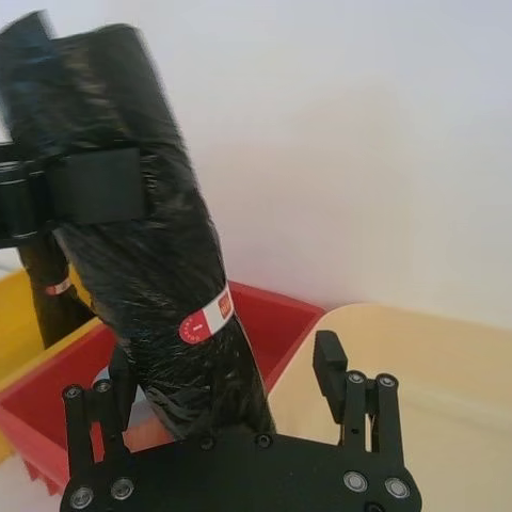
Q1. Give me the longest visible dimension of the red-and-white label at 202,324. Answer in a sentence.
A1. A ruler laid along the red-and-white label at 202,324 would read about 2.1 cm.

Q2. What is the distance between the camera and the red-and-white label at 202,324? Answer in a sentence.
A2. From where the picture was taken, the red-and-white label at 202,324 is about 13.5 cm away.

